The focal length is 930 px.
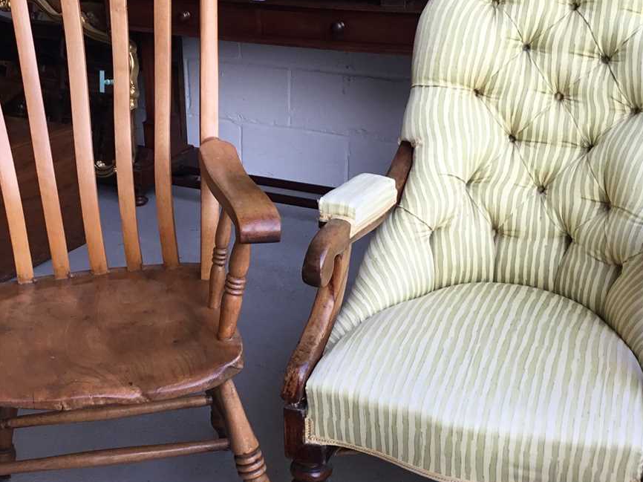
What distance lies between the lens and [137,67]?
3095 millimetres

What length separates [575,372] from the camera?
4.72 feet

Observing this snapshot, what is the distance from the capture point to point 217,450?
154 centimetres

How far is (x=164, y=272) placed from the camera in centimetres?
169

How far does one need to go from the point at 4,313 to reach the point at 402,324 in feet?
2.18

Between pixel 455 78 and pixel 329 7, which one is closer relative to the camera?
pixel 455 78

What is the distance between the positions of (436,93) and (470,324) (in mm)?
483

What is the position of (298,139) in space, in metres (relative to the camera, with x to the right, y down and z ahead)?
(-0.08, -0.35, 3.27)

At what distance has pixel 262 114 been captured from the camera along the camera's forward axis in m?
3.31

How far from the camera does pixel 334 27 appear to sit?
2523mm

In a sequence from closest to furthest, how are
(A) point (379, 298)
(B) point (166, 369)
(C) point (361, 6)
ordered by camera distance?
(B) point (166, 369) < (A) point (379, 298) < (C) point (361, 6)

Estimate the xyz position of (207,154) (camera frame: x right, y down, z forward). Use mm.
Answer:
(-184, -140, 1509)

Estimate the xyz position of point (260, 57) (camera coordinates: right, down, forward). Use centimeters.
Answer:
(-21, -63, 324)

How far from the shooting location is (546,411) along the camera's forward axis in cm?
136

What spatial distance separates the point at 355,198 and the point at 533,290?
1.45 feet

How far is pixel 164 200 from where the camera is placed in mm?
1654

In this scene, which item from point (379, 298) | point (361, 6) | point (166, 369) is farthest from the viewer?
point (361, 6)

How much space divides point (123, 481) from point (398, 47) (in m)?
1.31

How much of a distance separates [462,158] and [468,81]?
0.15 m

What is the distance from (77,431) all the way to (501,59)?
3.86 feet

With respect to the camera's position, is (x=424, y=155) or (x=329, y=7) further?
(x=329, y=7)

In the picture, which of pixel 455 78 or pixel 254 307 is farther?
pixel 254 307

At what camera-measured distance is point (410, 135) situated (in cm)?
182
